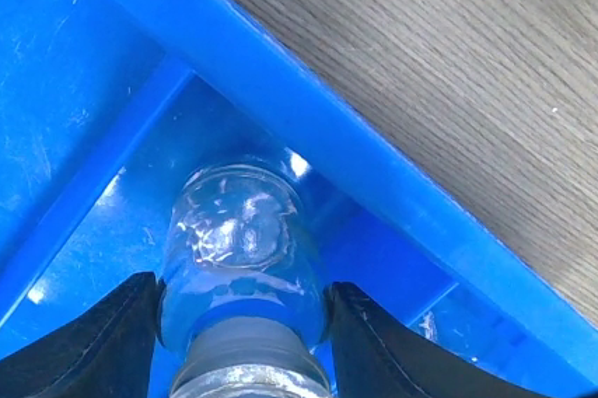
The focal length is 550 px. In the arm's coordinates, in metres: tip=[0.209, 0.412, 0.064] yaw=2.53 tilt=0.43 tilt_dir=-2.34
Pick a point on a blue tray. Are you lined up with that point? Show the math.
Blue tray: pixel (24, 70)
Going straight down, the gripper lands at: (242, 294)
Offset right in the picture ~ -0.060 m
Offset up in the picture ~ 0.053 m
Picture right, in the arm's axes = (cos(yaw), sin(yaw)) = (cos(2.53), sin(2.53)) = (-0.819, 0.574)
Picture up, in the arm's axes = (-sin(yaw), cos(yaw)) = (-0.574, -0.819)
Move = offset right * picture right + offset up * picture up = -0.060 * (-0.819, 0.574) + 0.053 * (-0.574, -0.819) = (0.019, -0.078) m
New position = tip + move = (0.209, 0.412) + (0.019, -0.078) = (0.228, 0.334) m
Length of the move = sqrt(0.019**2 + (-0.078)**2) = 0.080 m
Lined up (within 0.02 m)? 0.080 >= 0.02, so no
